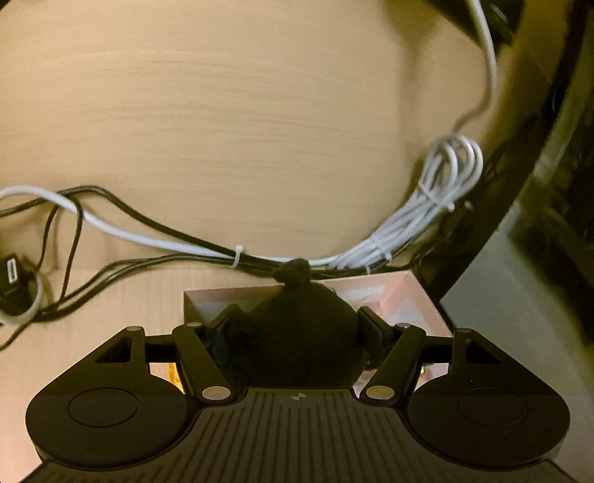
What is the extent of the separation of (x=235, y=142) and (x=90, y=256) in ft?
0.581

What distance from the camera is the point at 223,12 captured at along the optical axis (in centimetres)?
12.7

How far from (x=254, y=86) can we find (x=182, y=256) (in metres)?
0.162

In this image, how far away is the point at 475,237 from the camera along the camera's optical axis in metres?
0.242

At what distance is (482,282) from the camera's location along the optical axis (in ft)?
0.757

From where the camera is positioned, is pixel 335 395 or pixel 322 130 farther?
pixel 322 130

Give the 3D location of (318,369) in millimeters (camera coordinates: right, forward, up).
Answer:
(8, 108, -52)

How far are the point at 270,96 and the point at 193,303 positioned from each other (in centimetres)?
15.5

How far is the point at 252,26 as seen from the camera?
0.459 ft

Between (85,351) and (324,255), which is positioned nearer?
(85,351)

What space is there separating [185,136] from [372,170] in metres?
0.166

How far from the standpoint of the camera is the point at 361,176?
0.820 ft

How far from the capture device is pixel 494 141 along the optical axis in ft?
0.855

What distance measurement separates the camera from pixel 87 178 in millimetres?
168

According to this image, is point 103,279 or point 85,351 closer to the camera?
point 85,351

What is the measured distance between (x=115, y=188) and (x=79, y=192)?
3.4cm

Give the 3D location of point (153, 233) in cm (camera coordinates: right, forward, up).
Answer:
(-12.3, 21.6, 1.0)

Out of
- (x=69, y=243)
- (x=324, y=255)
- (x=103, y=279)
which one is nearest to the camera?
(x=69, y=243)

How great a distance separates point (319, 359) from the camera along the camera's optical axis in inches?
4.33

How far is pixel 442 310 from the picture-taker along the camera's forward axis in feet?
0.892

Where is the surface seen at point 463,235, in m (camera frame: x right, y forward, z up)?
(0.177, 0.264, 0.011)

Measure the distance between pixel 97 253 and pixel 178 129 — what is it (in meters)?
0.146

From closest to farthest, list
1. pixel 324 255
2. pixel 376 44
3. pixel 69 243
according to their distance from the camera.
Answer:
pixel 376 44 → pixel 69 243 → pixel 324 255
